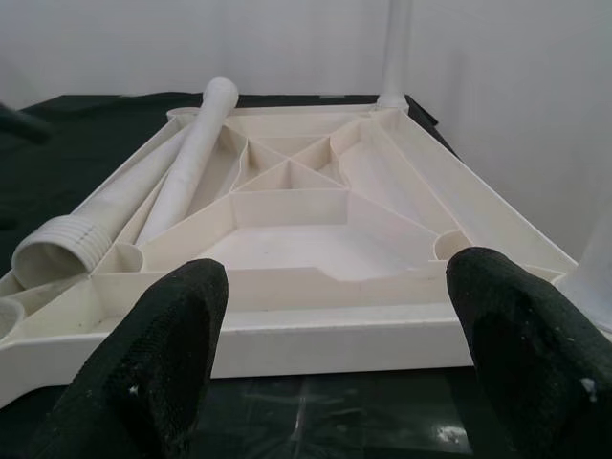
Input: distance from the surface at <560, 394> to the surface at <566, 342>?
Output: 0.008 metres
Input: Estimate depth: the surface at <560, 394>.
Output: 0.060 metres
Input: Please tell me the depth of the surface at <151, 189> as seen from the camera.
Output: 0.342 metres
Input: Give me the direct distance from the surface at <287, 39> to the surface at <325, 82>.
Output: 0.115 metres
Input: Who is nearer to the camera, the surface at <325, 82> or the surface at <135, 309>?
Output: the surface at <135, 309>
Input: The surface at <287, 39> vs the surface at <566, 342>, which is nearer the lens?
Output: the surface at <566, 342>
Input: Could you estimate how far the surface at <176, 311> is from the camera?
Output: 0.073 metres
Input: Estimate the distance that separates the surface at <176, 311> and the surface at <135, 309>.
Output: 0.008 metres
